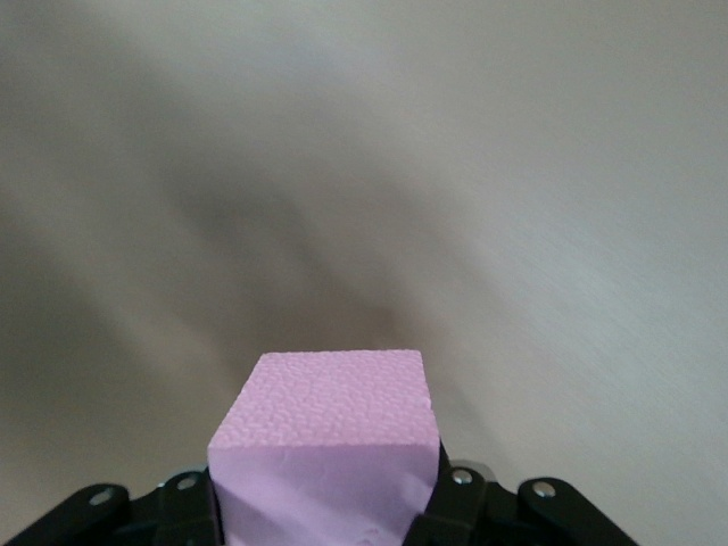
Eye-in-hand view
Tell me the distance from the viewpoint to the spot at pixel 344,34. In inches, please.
7.9
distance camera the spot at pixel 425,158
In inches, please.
7.9
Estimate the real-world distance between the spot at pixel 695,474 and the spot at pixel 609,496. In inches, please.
1.5
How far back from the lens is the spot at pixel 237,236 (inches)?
8.7
